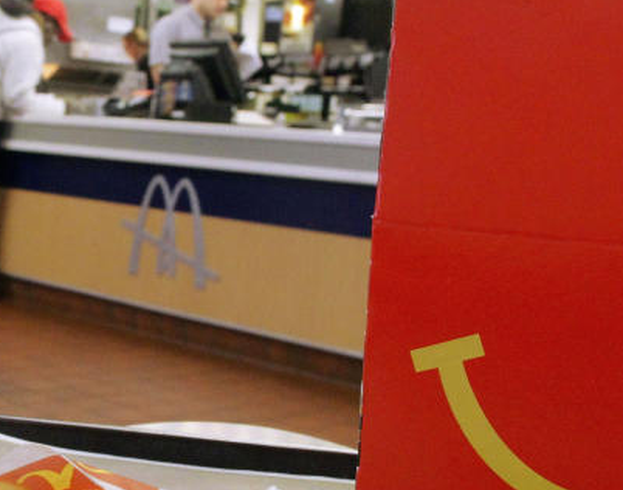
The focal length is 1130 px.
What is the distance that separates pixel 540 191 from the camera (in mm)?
733

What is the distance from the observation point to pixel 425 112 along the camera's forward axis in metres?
0.76

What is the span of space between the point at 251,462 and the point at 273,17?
9085 mm

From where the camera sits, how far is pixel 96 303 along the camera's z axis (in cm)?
589

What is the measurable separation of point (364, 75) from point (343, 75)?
0.19 meters

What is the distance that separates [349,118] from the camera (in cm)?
536

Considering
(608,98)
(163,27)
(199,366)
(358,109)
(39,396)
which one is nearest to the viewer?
(608,98)

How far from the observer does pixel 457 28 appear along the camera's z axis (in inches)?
29.7

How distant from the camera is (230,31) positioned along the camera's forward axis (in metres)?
9.64

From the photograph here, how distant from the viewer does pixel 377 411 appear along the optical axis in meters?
0.78

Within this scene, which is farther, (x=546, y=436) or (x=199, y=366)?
(x=199, y=366)

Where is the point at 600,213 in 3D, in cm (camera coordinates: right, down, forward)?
(18, -2, 72)

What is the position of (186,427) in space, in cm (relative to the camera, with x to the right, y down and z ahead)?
(-14, 21, 127)

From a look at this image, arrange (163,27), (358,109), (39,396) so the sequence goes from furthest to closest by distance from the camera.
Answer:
1. (163,27)
2. (358,109)
3. (39,396)

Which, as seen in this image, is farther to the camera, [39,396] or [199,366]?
[199,366]

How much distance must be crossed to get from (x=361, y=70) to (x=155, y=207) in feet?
10.1

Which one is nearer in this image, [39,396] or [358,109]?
[39,396]

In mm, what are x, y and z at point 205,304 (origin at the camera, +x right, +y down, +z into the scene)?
(-500, 283, 5276)

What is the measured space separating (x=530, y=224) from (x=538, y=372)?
0.32ft

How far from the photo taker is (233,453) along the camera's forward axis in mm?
1110

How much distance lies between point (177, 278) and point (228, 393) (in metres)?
1.10

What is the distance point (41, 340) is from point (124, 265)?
676 mm

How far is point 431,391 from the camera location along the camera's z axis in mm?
768
